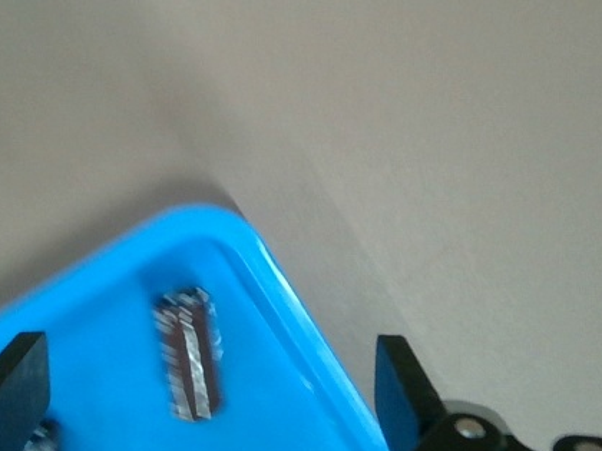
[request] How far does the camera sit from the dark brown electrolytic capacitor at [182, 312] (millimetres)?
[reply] About 275 mm.
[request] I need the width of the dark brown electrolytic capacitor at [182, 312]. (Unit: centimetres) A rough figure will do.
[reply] About 3 cm.
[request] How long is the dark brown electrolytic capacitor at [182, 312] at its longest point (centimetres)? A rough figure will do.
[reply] About 7 cm.
